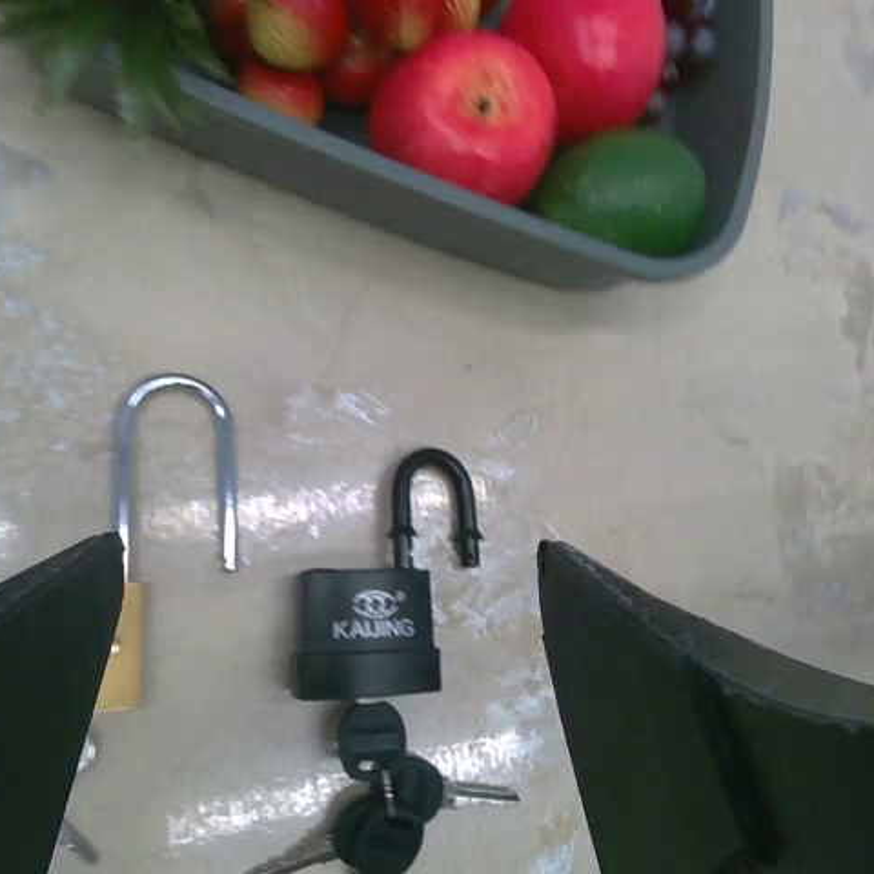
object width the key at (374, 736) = 2.6 cm
